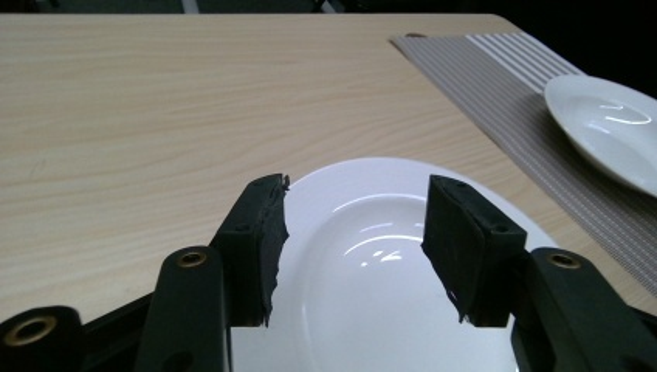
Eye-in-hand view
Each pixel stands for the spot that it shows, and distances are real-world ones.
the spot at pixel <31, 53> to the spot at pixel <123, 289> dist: 25.8 cm
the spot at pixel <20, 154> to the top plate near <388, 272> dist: 26.4 cm
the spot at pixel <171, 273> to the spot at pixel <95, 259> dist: 17.3 cm
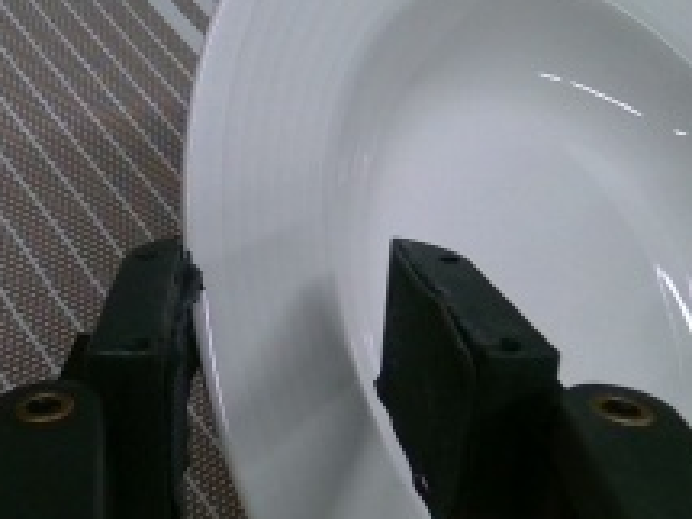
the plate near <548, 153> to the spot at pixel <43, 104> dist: 16.0 cm
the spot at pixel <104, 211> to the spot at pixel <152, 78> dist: 7.3 cm
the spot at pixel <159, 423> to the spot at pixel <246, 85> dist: 6.2 cm
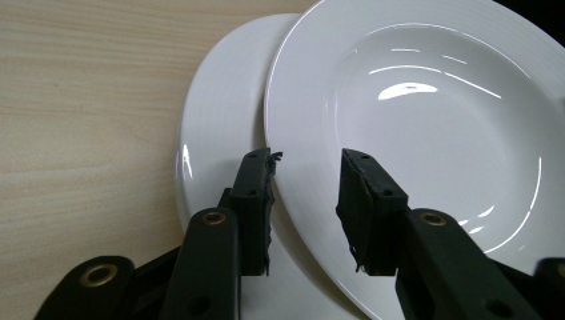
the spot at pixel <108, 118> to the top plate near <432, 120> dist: 19.2 cm
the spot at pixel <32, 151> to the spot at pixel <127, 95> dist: 4.9 cm
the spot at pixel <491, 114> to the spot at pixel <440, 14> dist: 7.6 cm
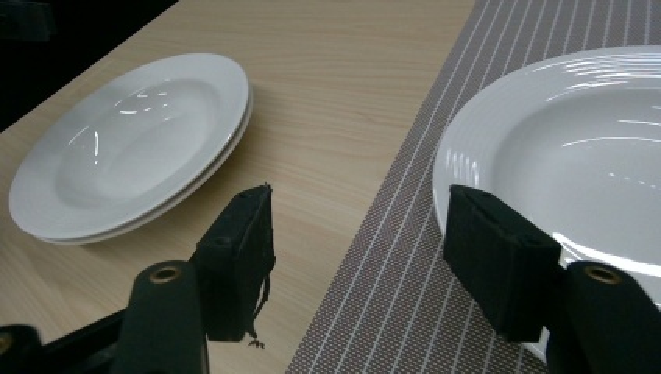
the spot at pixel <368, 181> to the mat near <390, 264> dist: 6.6 cm
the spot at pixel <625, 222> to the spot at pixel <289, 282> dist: 19.0 cm
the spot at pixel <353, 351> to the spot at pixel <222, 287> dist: 13.1 cm
